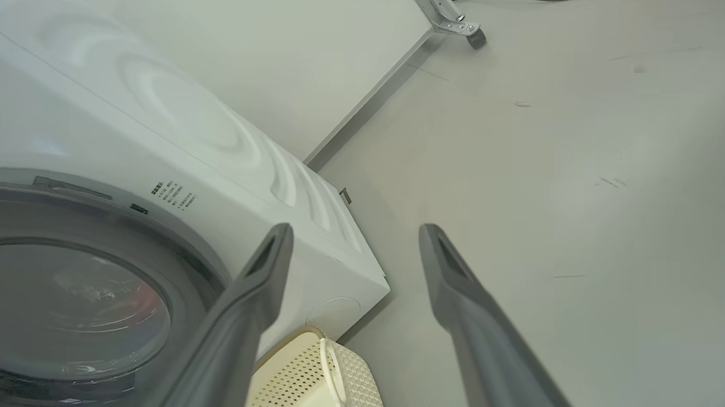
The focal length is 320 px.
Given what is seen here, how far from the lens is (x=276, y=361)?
0.562 metres

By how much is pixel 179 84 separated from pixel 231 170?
9.37 inches

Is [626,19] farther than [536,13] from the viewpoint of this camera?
No

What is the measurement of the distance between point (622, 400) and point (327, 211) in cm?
51.9

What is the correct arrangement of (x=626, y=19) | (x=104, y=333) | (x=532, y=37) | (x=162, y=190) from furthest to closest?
(x=532, y=37) → (x=626, y=19) → (x=104, y=333) → (x=162, y=190)

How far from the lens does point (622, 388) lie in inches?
13.89

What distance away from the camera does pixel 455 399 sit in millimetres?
457

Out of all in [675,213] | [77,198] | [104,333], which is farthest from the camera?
[104,333]

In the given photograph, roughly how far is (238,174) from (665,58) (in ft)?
2.293

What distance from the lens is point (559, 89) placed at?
0.632 meters

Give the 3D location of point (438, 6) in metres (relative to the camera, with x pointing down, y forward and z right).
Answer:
(-0.571, 0.938, 0.220)

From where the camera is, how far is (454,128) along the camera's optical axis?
773 millimetres

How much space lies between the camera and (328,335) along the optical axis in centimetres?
59.9

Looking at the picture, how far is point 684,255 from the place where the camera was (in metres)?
0.380

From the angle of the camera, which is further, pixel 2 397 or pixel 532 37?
pixel 532 37

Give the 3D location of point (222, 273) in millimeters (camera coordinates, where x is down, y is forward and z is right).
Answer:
(92, 412, -183)

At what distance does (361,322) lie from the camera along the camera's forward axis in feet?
2.089

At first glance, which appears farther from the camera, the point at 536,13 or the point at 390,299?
the point at 536,13

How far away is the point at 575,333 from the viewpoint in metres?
0.410

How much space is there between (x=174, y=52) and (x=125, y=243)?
626 millimetres

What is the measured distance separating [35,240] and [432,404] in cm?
54.6

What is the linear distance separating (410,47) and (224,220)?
32.26 inches

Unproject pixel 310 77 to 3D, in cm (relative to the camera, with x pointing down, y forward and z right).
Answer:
(-36.5, 92.2, -15.0)
